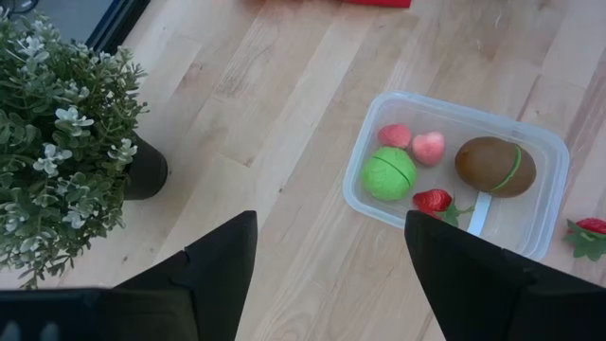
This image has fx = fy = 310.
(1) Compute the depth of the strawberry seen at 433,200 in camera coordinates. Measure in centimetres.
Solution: 28.6
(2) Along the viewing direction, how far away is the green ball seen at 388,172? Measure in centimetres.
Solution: 28.7
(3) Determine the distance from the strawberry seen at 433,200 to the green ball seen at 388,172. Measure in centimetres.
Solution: 4.9
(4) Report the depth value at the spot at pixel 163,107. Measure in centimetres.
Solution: 38.7
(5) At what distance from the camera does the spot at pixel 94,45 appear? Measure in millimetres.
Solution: 398
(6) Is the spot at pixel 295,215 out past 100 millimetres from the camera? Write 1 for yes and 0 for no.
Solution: 1
